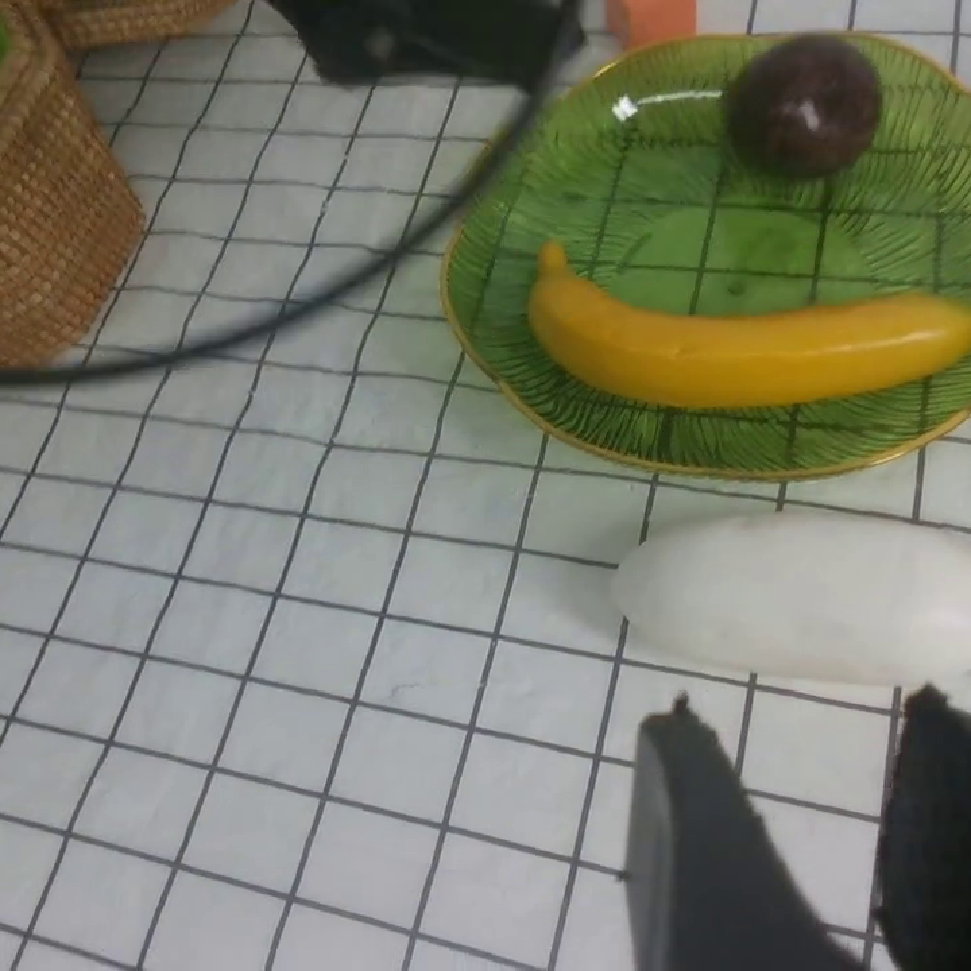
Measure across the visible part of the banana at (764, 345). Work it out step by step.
Physical span ≈ 16.1 cm
Edges: (529, 312), (942, 370)
Span in pixels = √((942 − 529)² + (370 − 312)²) = 417 px
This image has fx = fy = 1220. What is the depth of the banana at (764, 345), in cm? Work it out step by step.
Depth = focal length × physical span ÷ span in pixels = 1220 × 16.1 ÷ 417 = 47.1 cm
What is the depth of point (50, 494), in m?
0.578
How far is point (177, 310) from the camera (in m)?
0.622
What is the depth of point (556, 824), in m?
0.439
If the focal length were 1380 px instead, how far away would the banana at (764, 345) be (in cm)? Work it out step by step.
Depth = focal length × physical span ÷ span in pixels = 1380 × 16.1 ÷ 417 = 53.3 cm
